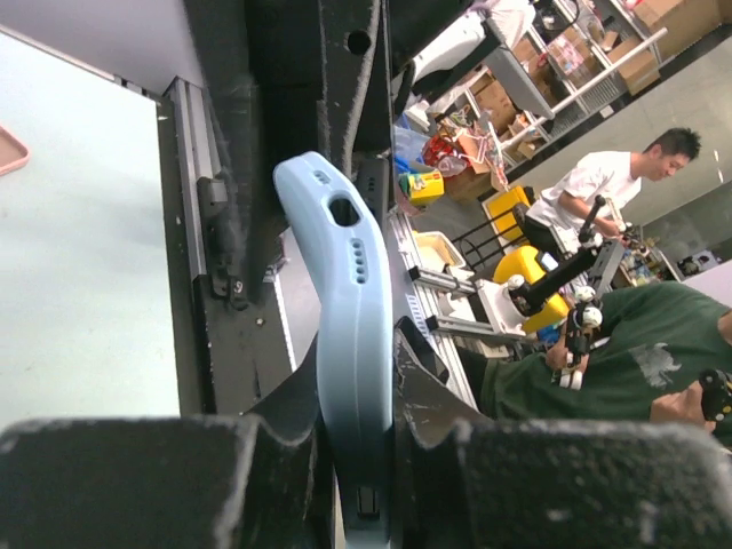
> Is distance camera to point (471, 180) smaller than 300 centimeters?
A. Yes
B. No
B.
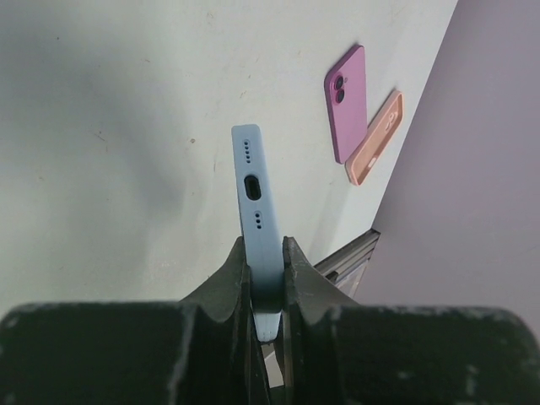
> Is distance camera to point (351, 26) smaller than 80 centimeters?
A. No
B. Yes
B.
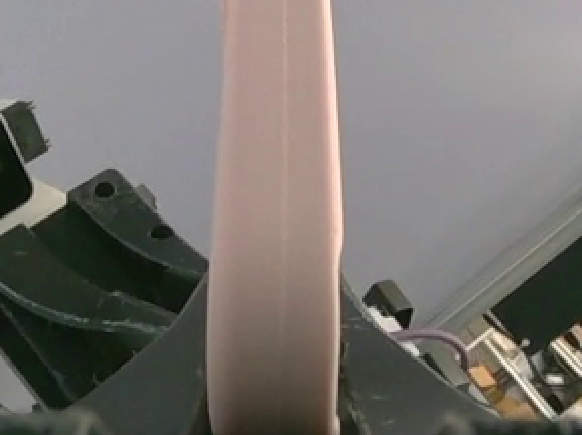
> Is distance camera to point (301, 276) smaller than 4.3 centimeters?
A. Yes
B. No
B.
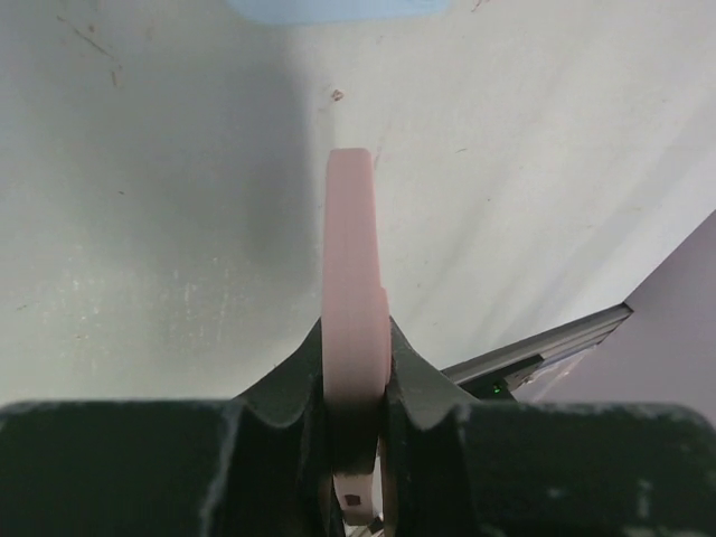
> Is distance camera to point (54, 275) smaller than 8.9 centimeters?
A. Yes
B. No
B.
